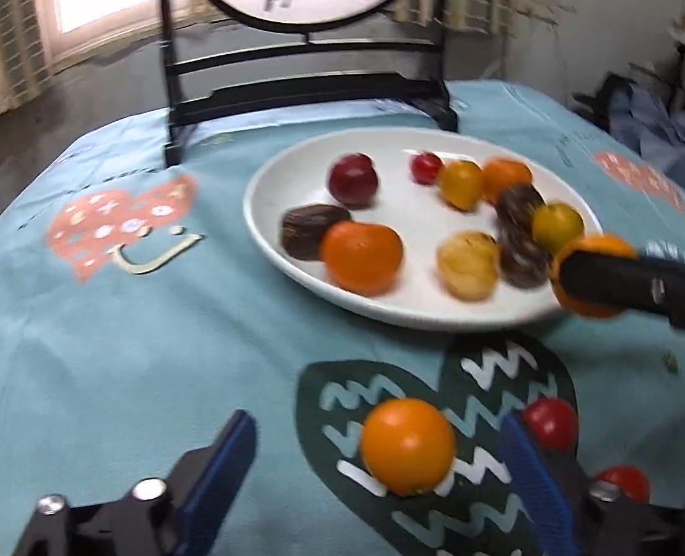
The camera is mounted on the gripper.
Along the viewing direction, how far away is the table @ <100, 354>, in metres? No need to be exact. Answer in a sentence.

The estimated depth of the table @ <100, 354> from the camera is 0.19 m.

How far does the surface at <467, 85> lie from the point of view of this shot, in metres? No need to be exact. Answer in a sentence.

Along the camera's viewing axis, the surface at <467, 85> is 0.62 m out.

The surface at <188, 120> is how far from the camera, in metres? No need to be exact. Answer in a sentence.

The distance from the camera to the surface at <188, 120> is 0.43 m.

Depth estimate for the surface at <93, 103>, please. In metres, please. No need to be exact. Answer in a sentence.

The depth of the surface at <93, 103> is 0.86 m.

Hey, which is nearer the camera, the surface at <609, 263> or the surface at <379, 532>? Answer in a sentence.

When the surface at <609, 263> and the surface at <379, 532> are compared by distance to the camera, the closer is the surface at <609, 263>.

